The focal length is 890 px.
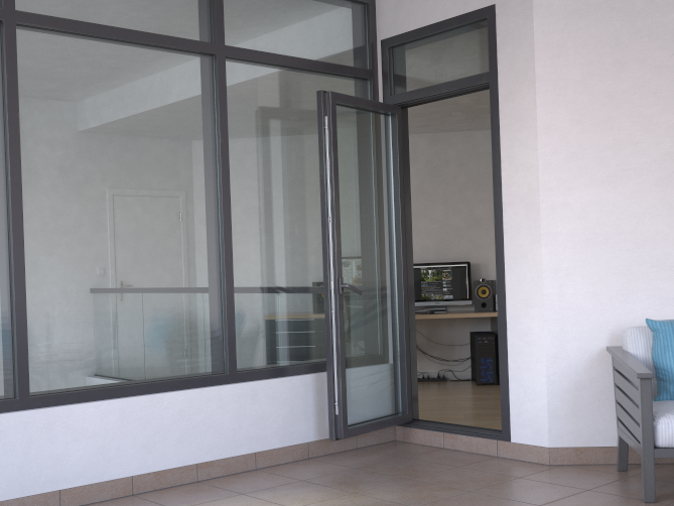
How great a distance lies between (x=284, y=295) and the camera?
5305 mm

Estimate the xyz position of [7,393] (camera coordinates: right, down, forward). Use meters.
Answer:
(-1.56, 0.66, 4.11)

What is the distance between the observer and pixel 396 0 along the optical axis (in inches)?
227

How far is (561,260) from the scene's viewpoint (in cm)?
499

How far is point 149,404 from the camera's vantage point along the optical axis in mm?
4569

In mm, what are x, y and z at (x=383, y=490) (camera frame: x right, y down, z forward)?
(232, 1192, 4479)

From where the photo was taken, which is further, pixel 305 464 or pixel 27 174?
pixel 305 464

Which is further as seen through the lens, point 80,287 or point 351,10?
point 351,10

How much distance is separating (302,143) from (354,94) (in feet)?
1.87

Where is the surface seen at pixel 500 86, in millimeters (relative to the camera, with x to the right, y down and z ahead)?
(923, -947, 5193)

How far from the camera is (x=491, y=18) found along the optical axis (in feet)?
17.2

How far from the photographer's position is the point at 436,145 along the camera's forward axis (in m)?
9.87

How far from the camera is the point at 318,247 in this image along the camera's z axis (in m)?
5.51

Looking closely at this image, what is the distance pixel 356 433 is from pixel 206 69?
2.26 meters

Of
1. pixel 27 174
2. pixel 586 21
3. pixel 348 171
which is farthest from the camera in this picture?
pixel 348 171

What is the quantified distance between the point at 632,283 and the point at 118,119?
2.89 meters

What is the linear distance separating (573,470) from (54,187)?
308 cm

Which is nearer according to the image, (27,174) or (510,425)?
(27,174)

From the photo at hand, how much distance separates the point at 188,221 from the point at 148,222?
0.26 metres

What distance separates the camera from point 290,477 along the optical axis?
4.81 metres

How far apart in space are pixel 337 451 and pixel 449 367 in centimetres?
453

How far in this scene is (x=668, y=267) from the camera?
4973mm

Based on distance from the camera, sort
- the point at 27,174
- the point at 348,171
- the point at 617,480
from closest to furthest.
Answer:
the point at 27,174 < the point at 617,480 < the point at 348,171
